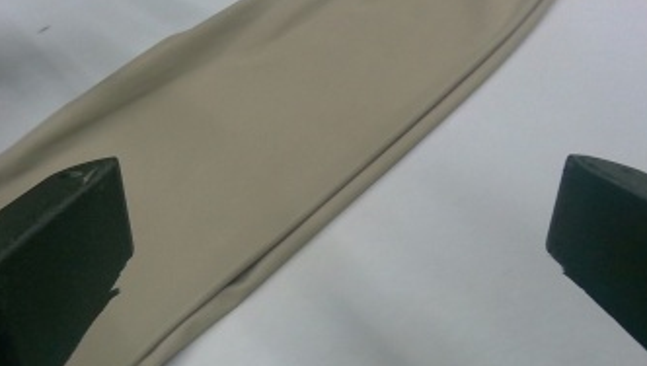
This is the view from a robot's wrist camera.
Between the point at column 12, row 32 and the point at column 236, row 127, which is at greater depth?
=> point at column 12, row 32
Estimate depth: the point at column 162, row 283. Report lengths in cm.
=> 18.2
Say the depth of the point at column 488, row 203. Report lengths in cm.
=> 19.8
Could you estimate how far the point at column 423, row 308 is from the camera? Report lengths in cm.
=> 16.8
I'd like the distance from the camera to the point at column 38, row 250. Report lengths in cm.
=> 5.9
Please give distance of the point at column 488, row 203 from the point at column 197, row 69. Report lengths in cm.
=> 20.0
